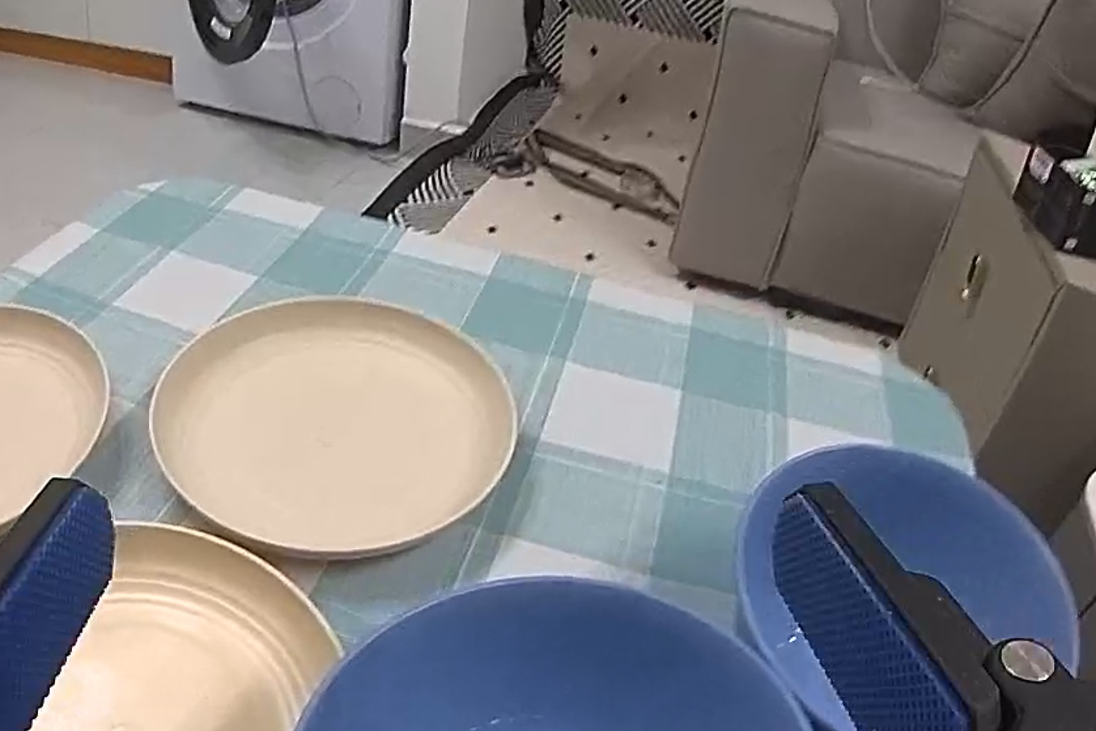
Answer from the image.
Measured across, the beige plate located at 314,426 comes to 0.20 meters.
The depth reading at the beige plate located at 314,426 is 0.44 meters.
